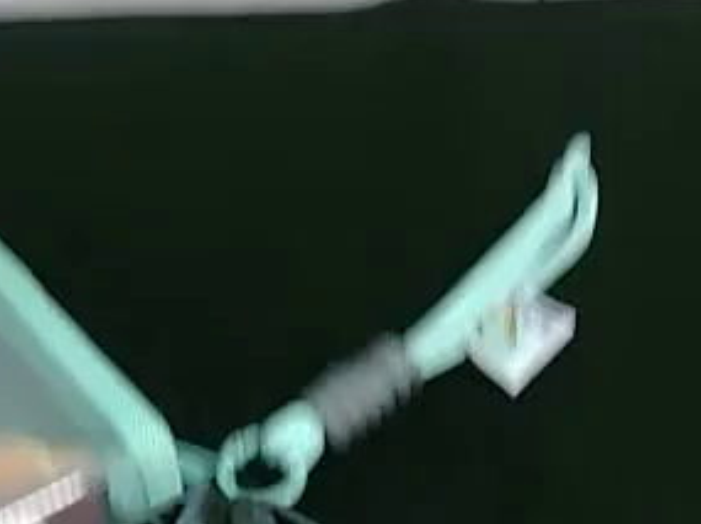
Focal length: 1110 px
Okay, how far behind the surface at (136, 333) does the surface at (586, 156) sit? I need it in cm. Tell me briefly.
Estimated 6.8 cm.
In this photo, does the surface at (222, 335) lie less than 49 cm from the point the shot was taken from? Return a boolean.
True
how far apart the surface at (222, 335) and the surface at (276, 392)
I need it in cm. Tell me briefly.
2.6 cm
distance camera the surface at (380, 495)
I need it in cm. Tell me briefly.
Depth: 27.8 cm.
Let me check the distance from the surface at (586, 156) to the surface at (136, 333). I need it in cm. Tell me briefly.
About 16.5 cm, straight-line.
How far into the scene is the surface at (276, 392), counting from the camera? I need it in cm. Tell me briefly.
Depth: 30.2 cm.
